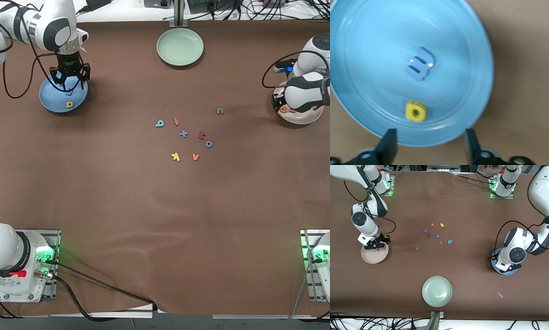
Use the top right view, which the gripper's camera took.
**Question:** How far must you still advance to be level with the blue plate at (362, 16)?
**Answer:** approx. 4.3cm

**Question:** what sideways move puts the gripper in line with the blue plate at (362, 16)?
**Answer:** 7.8cm to the left

